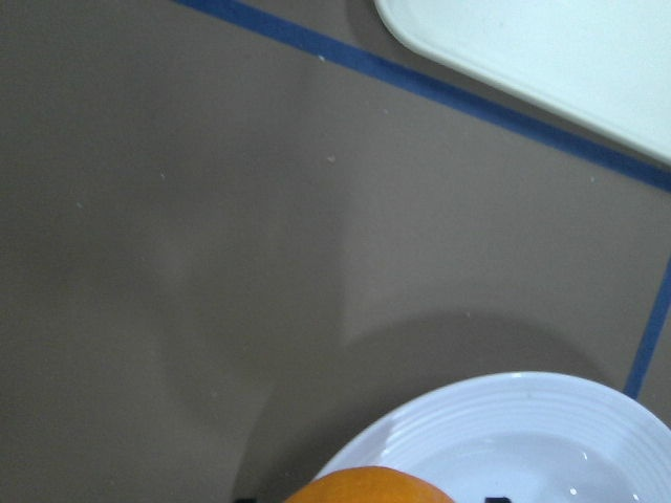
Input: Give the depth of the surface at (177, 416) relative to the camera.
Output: Around 21.9 centimeters.
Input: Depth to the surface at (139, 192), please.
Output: Looks like 20.8 centimeters.
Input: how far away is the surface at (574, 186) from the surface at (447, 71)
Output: I'd say 8.5 centimeters.
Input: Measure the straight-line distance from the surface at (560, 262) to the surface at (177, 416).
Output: It comes to 19.8 centimeters.
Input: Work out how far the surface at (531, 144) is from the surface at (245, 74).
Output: They're about 13.8 centimeters apart.
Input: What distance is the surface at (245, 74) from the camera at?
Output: Its depth is about 21.1 centimeters.
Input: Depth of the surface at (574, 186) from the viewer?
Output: Around 24.1 centimeters.
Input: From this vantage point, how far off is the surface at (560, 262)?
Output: About 24.4 centimeters.
